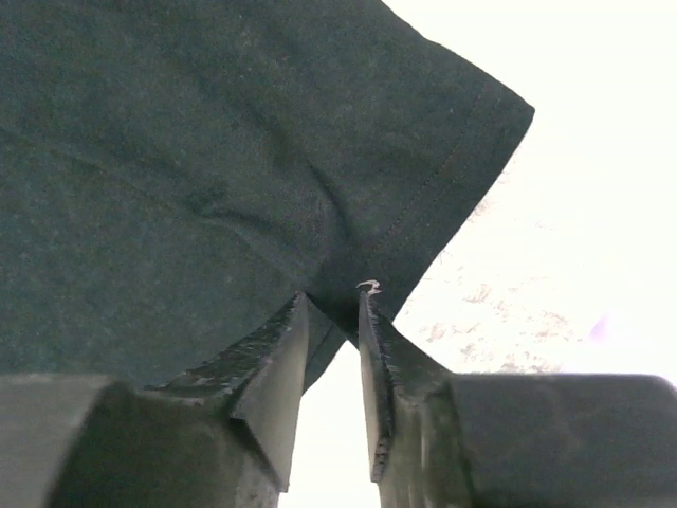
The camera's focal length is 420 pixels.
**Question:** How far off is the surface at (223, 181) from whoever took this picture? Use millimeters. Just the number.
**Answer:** 150

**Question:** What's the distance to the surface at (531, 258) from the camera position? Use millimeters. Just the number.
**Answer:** 180

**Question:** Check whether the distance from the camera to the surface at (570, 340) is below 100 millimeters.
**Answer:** no

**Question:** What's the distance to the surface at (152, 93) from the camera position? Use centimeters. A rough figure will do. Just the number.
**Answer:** 14

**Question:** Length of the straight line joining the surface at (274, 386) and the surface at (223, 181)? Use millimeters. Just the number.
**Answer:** 88

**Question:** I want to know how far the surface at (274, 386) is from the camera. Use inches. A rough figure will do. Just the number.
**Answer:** 3

